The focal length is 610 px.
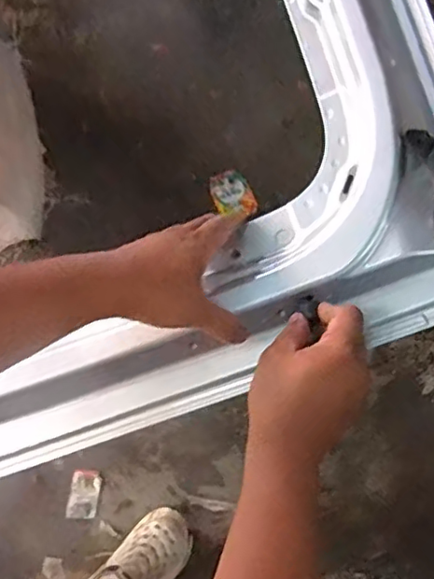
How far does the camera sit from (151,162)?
1.566m

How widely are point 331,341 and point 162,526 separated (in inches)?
35.91

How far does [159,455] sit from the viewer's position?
131.9 cm

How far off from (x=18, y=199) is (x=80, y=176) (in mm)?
194

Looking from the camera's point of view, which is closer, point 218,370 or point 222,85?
point 218,370

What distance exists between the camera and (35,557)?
130.1 cm

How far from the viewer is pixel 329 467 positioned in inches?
52.17

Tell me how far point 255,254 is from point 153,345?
0.131 meters

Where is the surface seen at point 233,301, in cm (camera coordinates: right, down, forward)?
(1.7, 1.2, 55.6)

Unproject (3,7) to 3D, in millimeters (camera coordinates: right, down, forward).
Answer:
(-532, -714, 1661)

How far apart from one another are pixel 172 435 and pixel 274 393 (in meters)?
0.894

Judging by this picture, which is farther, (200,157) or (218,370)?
(200,157)

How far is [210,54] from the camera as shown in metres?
1.599

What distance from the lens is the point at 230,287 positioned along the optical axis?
22.33 inches

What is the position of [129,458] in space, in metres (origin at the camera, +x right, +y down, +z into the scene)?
(-0.184, 0.367, 1.321)

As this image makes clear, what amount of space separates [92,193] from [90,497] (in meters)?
0.723

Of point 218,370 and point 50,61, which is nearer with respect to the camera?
point 218,370

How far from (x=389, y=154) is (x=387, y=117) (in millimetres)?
38

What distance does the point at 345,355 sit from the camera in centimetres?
46.2

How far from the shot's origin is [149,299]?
0.478m

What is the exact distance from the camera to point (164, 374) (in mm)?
592
